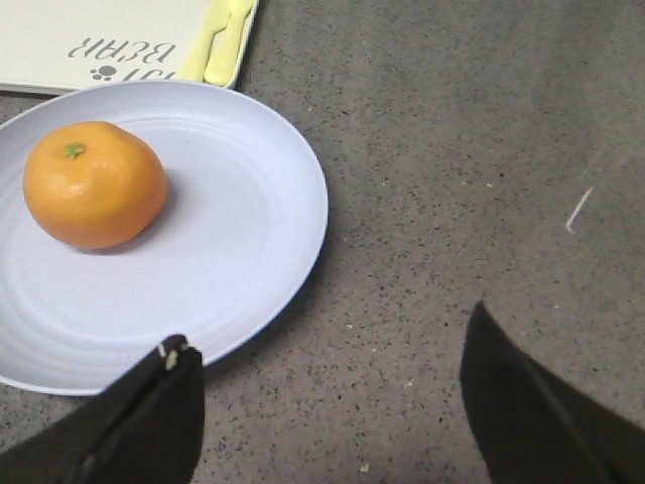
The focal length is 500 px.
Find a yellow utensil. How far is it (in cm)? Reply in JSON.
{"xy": [209, 29], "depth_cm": 43.4}
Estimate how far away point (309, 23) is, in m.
0.46
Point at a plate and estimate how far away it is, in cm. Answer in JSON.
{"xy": [229, 251], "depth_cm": 29.9}
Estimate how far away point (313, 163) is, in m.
0.31
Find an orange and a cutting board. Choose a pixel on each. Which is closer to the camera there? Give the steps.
Orange: at (95, 184), depth ~ 26.2 cm
Cutting board: at (66, 45), depth ~ 41.7 cm
Compare the depths: 26.2 < 41.7
Closer: orange
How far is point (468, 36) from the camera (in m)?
0.45
